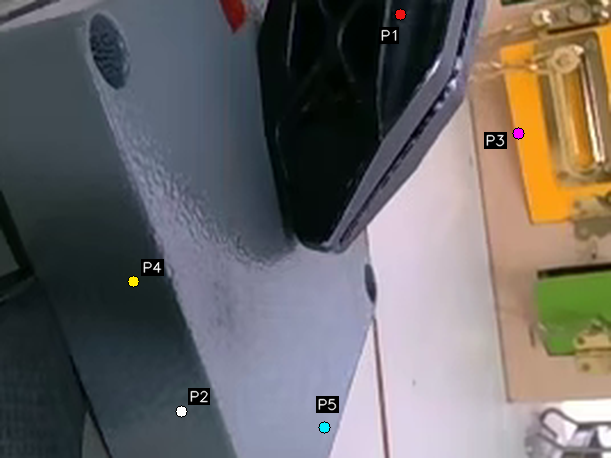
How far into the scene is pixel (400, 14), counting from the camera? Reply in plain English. It's about 4.2 in away.
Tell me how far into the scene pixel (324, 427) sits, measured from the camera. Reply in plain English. Depth: 4.9 in.
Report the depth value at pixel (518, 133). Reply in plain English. About 18.6 in.
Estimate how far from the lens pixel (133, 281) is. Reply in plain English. 3.4 in from the camera.
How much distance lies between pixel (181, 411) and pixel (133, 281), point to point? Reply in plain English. roughly 0.6 in
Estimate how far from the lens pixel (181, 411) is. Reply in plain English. The camera is 3.7 in from pixel (181, 411).
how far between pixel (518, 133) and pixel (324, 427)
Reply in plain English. Around 14.6 in, point to point.
